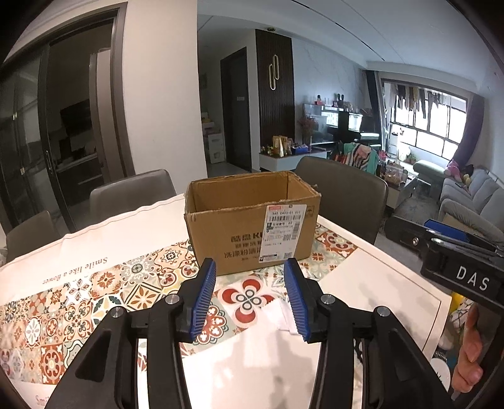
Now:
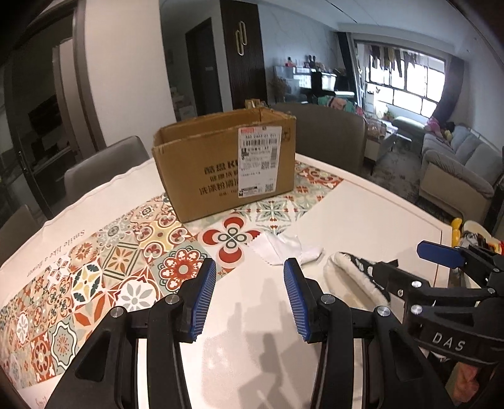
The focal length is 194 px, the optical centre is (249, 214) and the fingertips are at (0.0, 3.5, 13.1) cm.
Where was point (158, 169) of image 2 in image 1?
[188, 231]
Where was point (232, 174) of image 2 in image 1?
[255, 243]
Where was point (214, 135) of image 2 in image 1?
[244, 210]
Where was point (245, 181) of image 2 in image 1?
[266, 250]
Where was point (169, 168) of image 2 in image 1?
[199, 233]
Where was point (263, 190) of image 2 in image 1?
[282, 257]
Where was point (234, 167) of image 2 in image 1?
[258, 238]
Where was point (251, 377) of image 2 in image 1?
out of view
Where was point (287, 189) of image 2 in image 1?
[304, 256]
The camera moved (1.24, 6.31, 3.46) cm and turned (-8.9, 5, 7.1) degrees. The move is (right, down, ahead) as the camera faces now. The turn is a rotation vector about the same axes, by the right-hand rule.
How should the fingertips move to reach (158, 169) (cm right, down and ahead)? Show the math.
Match in image 1: (188, 231)
Lens distortion: too large to triangulate
Depth: about 25.9 cm
Right of the camera: about -13.4 cm
Down from the camera: about -6.6 cm
Offset = (right, down, depth) - fingertips = (-13.4, -6.6, 25.9) - (0.0, 3.5, 13.1) = (-13.4, -10.1, 12.8) cm
Would the fingertips close on that exact spot? no
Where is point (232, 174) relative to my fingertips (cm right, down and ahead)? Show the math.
Match in image 1: (255, 243)
Lens distortion: small
Without the rotation = (255, 243) rotated by (8.9, -5, -7.1) degrees = (240, 213)
Shift in y = 213 - 174 = 39 px
Pixels from centre = 213 - 214 = -1 px
Depth = (focal length * move down - pixels from centre * move ahead) / shift = (194 * 6.31 - (-1) * 3.46) / 39 = (1224.14 - (-3.46)) / 39 = 1227.6 / 39 = 31.5 cm
Right of the camera: about -2.9 cm
Down from the camera: about -6.5 cm
Offset = (right, down, depth) - fingertips = (-2.9, -6.5, 31.5) - (0.0, 3.5, 13.1) = (-2.9, -10.0, 18.4) cm
Would the fingertips close on that exact spot? no
